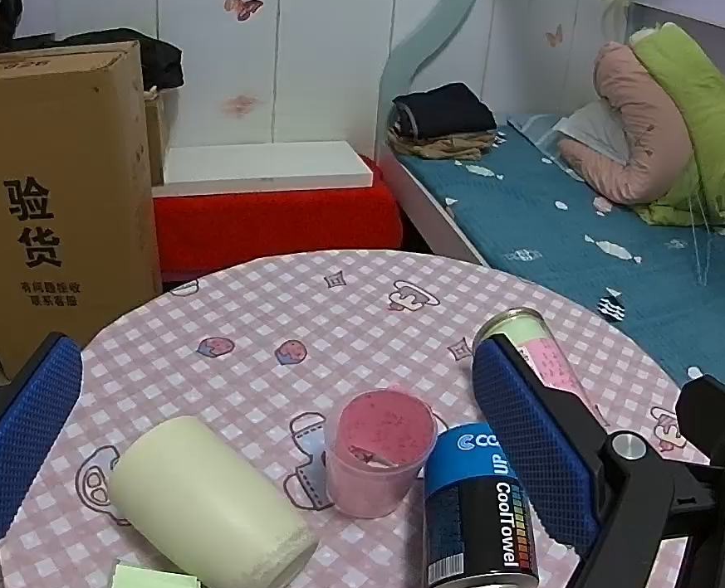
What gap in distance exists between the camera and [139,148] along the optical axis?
1.048 meters

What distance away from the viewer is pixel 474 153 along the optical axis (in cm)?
160.4

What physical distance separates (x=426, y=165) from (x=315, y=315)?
115.4 centimetres

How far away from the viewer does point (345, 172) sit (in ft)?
5.040

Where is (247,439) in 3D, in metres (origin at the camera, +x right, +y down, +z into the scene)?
(-0.080, 0.110, 0.361)

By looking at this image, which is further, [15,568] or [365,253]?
[365,253]

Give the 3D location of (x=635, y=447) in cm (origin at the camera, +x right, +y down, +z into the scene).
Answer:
(5.0, 2.9, 8.0)

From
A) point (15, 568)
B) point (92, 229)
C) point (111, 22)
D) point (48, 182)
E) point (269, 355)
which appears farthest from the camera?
point (111, 22)

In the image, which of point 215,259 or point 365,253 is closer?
point 365,253

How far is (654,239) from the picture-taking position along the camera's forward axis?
127.6 centimetres

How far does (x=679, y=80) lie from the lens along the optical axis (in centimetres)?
125.9

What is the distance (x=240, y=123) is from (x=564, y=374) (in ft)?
5.019

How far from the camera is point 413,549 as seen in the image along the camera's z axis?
303mm

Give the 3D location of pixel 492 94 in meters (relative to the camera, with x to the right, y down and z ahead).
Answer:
(0.520, -0.738, 1.815)

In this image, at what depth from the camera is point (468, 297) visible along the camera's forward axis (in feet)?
1.754

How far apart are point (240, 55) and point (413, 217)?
768 mm

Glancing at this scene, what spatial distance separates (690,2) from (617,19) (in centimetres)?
37.8

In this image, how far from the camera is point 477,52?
1.698m

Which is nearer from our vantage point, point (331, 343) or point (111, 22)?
point (331, 343)

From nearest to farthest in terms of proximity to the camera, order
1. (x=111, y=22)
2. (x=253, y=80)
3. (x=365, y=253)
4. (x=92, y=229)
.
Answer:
(x=365, y=253) → (x=92, y=229) → (x=111, y=22) → (x=253, y=80)

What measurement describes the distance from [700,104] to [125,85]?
1.578m

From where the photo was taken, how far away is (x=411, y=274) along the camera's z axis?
55.8 centimetres

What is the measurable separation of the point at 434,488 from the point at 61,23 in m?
1.653
